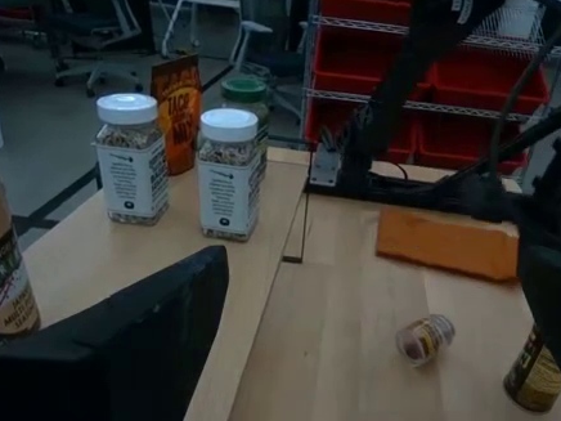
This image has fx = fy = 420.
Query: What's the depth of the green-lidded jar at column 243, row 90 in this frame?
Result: 39.6 cm
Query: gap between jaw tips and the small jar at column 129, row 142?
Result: 28.7 cm
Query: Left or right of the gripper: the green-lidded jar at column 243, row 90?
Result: Left
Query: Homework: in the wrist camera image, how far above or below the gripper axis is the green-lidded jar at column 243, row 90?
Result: 1.1 cm up
